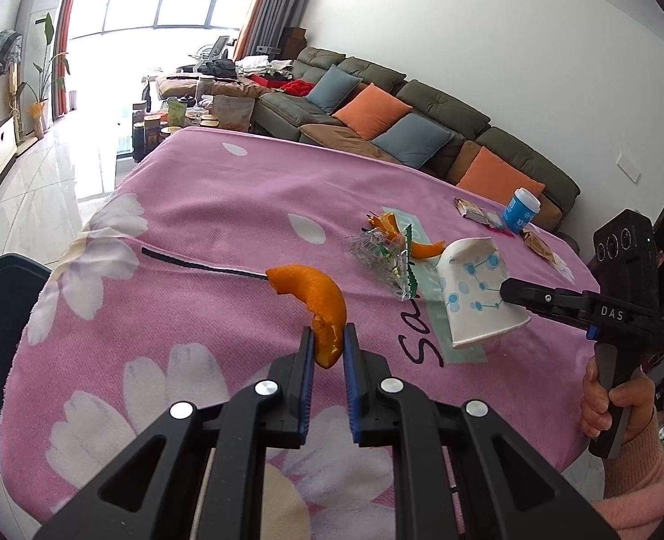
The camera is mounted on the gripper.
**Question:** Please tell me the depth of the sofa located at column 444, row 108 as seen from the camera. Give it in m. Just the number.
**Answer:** 1.431

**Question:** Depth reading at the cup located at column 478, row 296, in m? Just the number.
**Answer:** 0.200

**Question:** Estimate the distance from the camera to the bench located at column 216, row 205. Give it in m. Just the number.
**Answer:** 0.203

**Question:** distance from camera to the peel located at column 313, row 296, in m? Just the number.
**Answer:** 0.125

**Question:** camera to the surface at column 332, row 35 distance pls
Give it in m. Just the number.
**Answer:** 2.149

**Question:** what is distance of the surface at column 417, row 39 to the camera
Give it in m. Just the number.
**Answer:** 1.523

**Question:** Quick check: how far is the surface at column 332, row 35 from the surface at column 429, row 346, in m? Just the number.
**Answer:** 3.195

